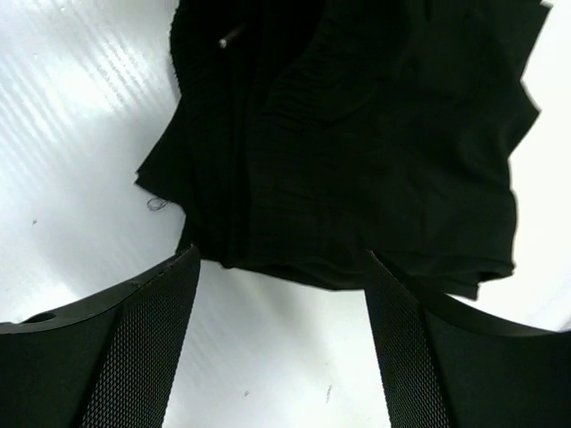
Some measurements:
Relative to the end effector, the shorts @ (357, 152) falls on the right.
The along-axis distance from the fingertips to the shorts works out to 7.1 cm.
